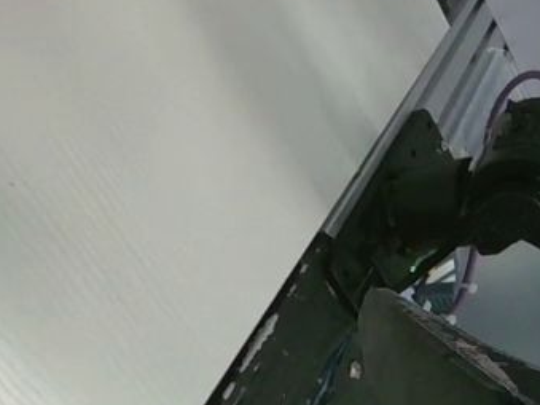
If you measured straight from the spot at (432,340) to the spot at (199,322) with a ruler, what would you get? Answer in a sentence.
That's roughly 281 mm.
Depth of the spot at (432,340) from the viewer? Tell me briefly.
Looks like 114 mm.
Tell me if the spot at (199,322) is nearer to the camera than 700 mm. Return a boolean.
True
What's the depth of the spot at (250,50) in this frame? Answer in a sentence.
I'd estimate 453 mm.
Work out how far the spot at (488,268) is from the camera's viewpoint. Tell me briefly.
Roughly 647 mm.
